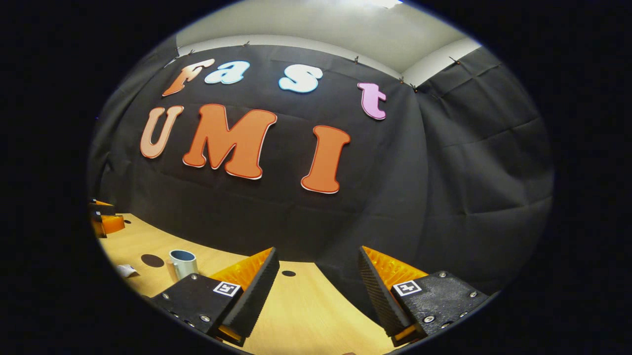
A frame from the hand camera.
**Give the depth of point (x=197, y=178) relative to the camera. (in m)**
About 0.516 m

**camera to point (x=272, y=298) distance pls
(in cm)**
About 30.9 cm

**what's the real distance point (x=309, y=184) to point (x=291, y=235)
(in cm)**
About 25.3 cm

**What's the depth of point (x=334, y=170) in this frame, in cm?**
About 64.1 cm

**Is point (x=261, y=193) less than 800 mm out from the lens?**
Yes

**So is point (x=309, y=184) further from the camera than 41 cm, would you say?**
Yes

